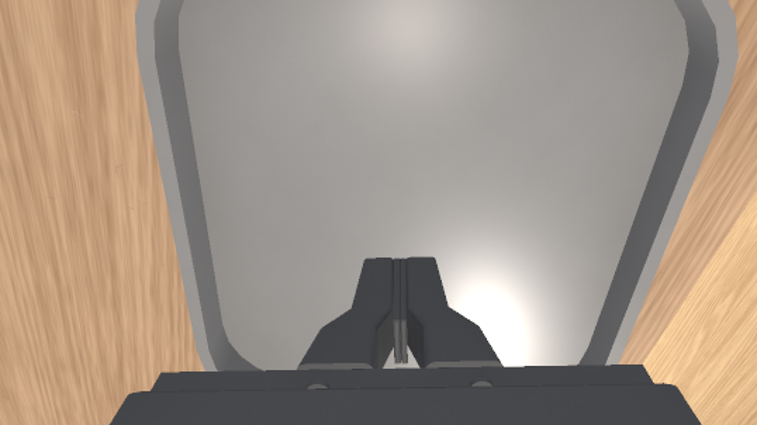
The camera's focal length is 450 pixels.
How far across, left or right, is the spot at pixel <391, 128> from the jaws?
Answer:
The side-to-side move that centers the gripper on the spot at pixel <391, 128> is 0.4cm left.
Straight-line distance, gripper fingertips to the tray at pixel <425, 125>?
Answer:
The gap between the jaw tips and the tray is about 8.4cm.
How far do I shift left or right to line up with the spot at pixel <306, 97>?
Answer:
To line the gripper up with the spot at pixel <306, 97>, it needs to move 4.1cm left.
What is the depth gap between the gripper fingertips and the spot at pixel <391, 128>, along the approach direction only?
Answer:
Only counting the approach direction, the spot at pixel <391, 128> is forward of the fingertip plane by 8.0cm.
Tell me how much farther the gripper must advance to line up with the spot at pixel <306, 97>.
Answer:
Measured along the approach axis, the fingertips are short of the spot at pixel <306, 97> by 8.1cm.
According to the camera on the gripper, do we move up or down to point at the spot at pixel <306, 97>?
Answer:
As shown by the wrist cam, the gripper reaches the spot at pixel <306, 97> in aim by moving up.
